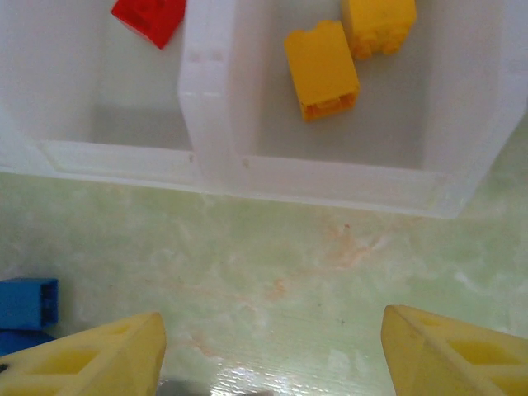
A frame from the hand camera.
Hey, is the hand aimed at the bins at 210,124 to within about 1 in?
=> No.
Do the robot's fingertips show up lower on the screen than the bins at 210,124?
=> Yes.
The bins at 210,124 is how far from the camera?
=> 5.6 in.
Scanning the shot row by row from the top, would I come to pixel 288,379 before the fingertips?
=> No.
